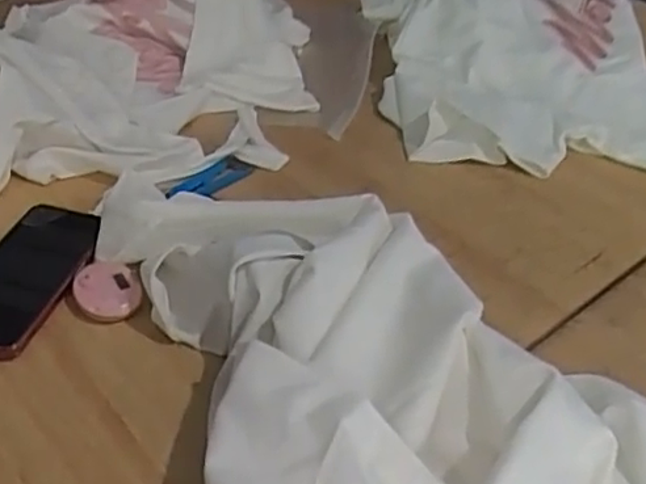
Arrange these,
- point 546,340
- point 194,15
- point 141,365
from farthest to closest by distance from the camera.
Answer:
point 194,15 → point 546,340 → point 141,365

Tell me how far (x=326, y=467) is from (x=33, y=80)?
482 mm

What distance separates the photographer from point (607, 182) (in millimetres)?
757

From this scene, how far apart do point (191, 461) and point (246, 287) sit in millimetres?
119

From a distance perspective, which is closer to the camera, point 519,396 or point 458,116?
point 519,396

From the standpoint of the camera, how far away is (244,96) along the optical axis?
2.675 feet

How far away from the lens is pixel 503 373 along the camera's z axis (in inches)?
19.46

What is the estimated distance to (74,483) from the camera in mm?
448

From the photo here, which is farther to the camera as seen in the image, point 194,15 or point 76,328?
point 194,15

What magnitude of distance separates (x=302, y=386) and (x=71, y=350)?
184 millimetres

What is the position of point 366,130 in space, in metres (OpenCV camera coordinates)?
(0.046, -0.119, 0.798)

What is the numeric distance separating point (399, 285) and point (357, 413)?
0.401ft

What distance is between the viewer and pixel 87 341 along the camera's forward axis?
1.751ft

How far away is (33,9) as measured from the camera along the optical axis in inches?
35.45

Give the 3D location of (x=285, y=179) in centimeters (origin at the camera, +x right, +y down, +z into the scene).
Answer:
(-3.7, -6.1, 72.2)

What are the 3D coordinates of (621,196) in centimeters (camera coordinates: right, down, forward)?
(27.9, -4.4, 74.2)

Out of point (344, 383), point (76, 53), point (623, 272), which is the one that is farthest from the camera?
point (76, 53)

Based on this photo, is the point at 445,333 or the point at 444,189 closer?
the point at 445,333

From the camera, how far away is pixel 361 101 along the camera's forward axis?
82.1 cm

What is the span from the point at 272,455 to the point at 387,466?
7.2 centimetres

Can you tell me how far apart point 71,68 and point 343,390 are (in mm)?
466

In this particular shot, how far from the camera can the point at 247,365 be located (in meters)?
0.46

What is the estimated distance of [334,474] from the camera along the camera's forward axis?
0.41 m
